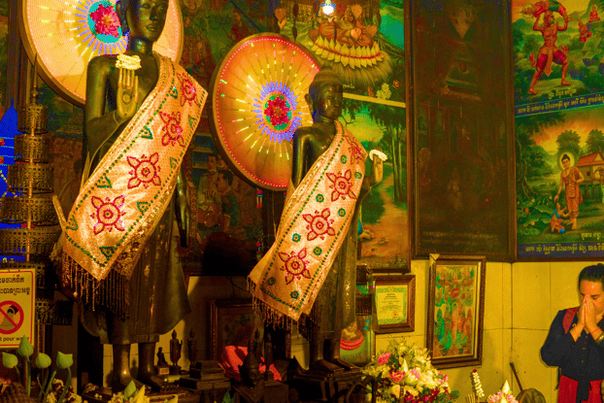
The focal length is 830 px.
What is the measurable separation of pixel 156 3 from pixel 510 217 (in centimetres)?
492

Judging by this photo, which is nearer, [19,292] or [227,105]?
[19,292]

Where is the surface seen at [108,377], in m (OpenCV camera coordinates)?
(-1.18, 1.07, 5.07)

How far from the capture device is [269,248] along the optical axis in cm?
540

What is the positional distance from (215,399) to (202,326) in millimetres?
1398

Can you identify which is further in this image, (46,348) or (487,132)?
(487,132)

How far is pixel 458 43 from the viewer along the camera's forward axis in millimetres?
7856

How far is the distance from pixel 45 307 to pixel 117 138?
2.95 ft

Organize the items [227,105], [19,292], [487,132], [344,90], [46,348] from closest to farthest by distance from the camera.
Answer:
[19,292], [46,348], [227,105], [344,90], [487,132]

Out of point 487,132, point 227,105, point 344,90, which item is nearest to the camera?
point 227,105

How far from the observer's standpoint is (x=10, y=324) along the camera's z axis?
3.77 meters

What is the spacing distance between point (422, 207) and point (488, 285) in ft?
3.87

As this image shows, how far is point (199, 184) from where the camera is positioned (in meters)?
5.75

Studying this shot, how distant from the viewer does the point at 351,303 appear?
5.07 m

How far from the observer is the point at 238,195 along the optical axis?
593 cm

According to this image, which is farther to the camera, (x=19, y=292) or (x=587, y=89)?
(x=587, y=89)

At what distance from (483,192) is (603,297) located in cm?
146

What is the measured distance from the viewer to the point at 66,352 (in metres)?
4.88

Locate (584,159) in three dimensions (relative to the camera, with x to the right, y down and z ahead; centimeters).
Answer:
(264, -39, 770)

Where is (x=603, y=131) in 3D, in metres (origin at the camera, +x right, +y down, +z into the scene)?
(2.77, -0.64, 7.57)

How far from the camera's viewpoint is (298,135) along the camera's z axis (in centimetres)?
503

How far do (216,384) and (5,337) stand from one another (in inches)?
43.5

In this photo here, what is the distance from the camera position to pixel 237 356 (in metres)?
4.89
